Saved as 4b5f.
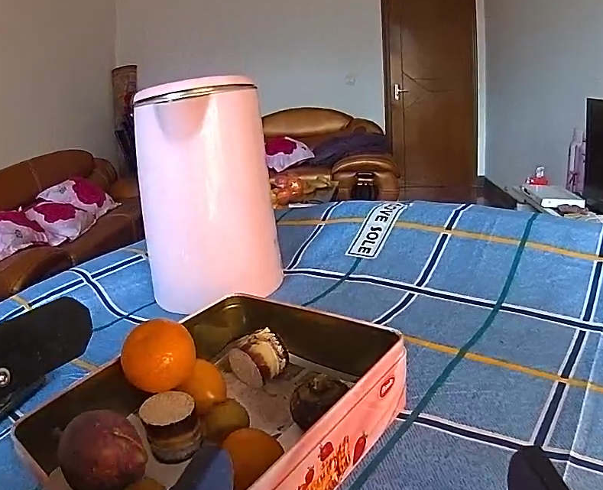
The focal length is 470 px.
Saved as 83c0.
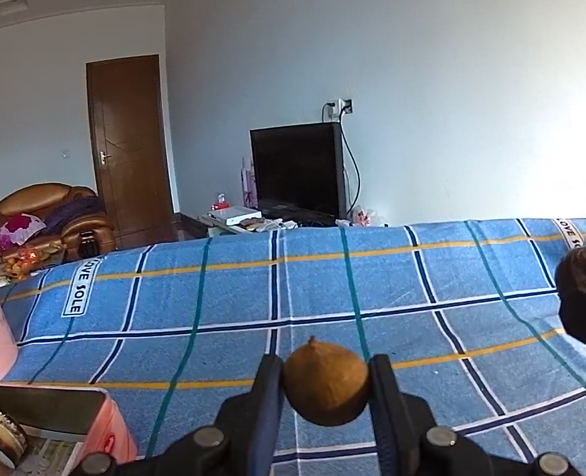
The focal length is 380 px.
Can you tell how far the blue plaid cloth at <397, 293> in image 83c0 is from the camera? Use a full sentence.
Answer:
Looking through the camera, the blue plaid cloth at <397, 293> in image 83c0 is about 0.362 m away.
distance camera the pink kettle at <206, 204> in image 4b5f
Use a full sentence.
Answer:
Along the camera's viewing axis, the pink kettle at <206, 204> in image 4b5f is 0.417 m out.
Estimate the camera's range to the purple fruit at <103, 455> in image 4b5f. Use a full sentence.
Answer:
From the lens, the purple fruit at <103, 455> in image 4b5f is about 0.198 m away.
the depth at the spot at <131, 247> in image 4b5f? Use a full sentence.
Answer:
The distance between the camera and the spot at <131, 247> in image 4b5f comes out to 0.564 m.
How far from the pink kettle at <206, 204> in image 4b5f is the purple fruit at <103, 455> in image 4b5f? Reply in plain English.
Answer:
Straight-line distance, the purple fruit at <103, 455> in image 4b5f to the pink kettle at <206, 204> in image 4b5f: 0.258 m.
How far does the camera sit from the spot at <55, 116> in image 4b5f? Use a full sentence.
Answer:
The spot at <55, 116> in image 4b5f appears at a camera distance of 3.445 m.
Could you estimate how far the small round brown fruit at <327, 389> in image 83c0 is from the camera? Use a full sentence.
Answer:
The small round brown fruit at <327, 389> in image 83c0 appears at a camera distance of 0.100 m.
